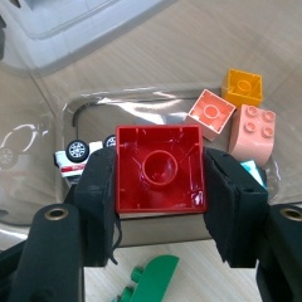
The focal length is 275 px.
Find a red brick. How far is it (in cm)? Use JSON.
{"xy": [146, 189], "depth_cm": 9.6}
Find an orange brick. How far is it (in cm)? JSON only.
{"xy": [244, 87], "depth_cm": 25.6}
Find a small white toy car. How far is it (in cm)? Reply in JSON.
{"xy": [74, 156], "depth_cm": 20.1}
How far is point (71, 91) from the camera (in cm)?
27.1
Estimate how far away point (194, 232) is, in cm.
9.1
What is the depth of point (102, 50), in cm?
29.0
